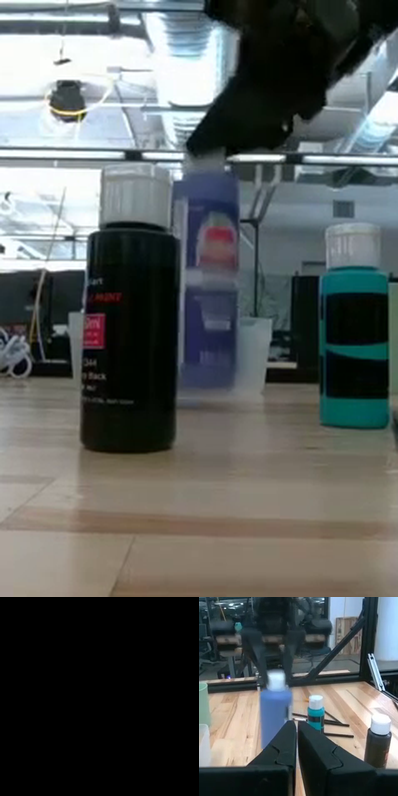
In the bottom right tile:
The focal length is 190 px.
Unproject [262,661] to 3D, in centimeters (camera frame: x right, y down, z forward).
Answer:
(-5.2, -5.1, 27.2)

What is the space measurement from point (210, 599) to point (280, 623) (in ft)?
13.710

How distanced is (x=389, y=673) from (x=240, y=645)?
0.649 metres

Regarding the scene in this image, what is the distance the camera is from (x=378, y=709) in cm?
54.4

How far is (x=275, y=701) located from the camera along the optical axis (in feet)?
0.894

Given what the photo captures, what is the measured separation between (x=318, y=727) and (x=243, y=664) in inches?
83.56

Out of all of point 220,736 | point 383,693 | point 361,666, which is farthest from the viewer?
point 361,666

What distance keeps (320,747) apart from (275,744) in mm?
18

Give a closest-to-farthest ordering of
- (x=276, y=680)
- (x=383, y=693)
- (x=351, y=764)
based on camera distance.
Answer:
(x=351, y=764), (x=276, y=680), (x=383, y=693)

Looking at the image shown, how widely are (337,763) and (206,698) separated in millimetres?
474

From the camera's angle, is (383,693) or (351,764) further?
(383,693)

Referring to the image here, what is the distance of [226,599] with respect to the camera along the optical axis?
3.683m

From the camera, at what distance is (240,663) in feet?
7.098

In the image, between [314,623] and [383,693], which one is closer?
[314,623]

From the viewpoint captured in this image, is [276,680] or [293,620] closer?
[276,680]

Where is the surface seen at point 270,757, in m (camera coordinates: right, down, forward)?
(-0.010, 0.021, 0.064)

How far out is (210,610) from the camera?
3712 millimetres

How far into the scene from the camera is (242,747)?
0.398 meters

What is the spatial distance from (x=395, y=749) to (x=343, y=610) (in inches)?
154.02

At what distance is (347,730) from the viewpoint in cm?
45.1

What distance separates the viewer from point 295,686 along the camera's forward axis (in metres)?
0.747

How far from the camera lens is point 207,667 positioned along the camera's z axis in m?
3.654

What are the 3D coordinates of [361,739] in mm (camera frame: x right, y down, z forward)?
(132, 92, 416)
